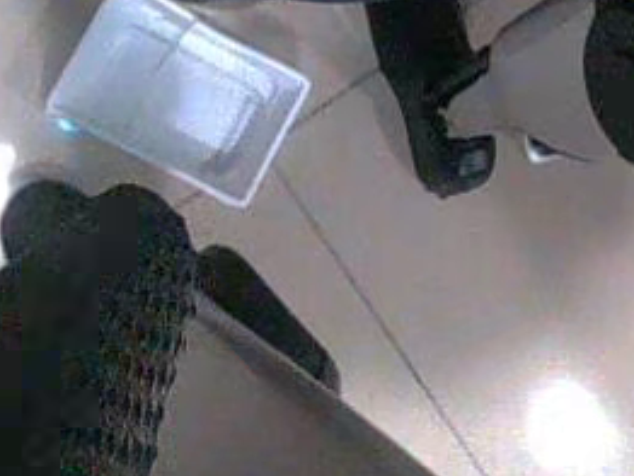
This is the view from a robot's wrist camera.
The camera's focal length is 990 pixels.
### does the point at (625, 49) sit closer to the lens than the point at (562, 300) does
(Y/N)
Y

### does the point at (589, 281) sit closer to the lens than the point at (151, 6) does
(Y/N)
N

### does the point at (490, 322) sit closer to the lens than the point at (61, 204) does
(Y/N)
N

